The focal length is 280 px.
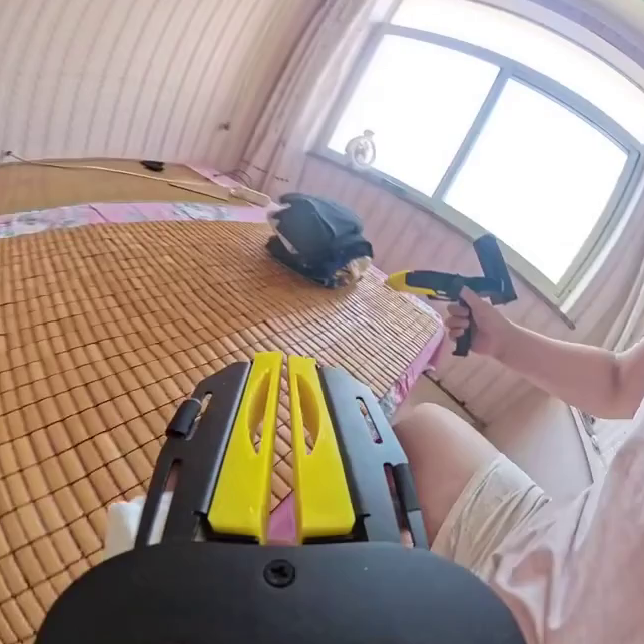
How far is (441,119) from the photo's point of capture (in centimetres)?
169.0

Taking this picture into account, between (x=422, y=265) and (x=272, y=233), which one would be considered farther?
(x=422, y=265)

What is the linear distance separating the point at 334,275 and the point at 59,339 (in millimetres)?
773

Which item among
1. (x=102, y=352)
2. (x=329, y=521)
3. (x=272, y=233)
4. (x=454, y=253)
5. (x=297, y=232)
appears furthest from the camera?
(x=454, y=253)

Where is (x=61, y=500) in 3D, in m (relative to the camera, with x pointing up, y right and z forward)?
(-0.190, -0.284, 0.181)

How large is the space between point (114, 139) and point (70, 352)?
1.783m

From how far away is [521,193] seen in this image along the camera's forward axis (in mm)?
1550

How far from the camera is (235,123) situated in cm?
189.8

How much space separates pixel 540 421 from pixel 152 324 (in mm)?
1919

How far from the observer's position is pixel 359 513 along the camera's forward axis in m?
0.059

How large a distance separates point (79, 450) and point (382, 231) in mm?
2051

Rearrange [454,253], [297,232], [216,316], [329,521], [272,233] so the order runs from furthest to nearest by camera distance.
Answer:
[454,253], [272,233], [297,232], [216,316], [329,521]

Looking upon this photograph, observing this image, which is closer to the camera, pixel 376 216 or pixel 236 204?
pixel 236 204

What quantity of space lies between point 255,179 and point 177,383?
2.192 metres

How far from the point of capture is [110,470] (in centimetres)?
24.3

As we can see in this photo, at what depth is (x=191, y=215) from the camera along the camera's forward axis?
1.003 m

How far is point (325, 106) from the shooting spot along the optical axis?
190.6cm

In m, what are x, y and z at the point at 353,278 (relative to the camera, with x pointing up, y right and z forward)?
(0.153, 0.111, 1.004)

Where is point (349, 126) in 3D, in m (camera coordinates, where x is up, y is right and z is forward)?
(1.600, 0.255, 2.028)

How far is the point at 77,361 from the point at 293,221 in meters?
0.710

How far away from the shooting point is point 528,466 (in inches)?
44.41

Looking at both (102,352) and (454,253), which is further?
(454,253)

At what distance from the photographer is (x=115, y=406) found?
1.022ft
